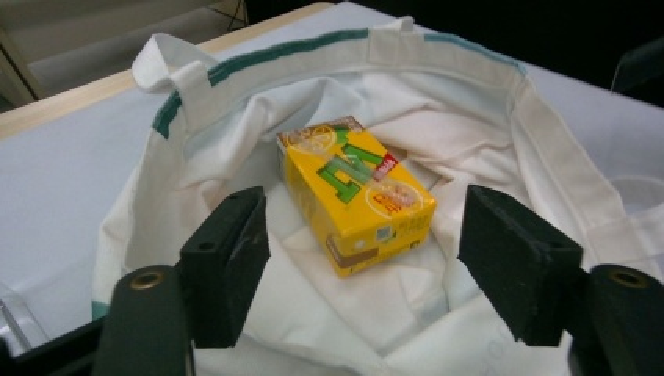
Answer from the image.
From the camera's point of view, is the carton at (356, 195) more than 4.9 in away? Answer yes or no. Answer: Yes
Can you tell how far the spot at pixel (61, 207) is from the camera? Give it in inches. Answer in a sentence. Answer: The spot at pixel (61, 207) lies at roughly 9.5 in from the camera.
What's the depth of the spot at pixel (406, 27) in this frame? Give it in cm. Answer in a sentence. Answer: From the lens, the spot at pixel (406, 27) is about 27.8 cm away.
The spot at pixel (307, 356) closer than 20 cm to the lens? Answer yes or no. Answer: Yes
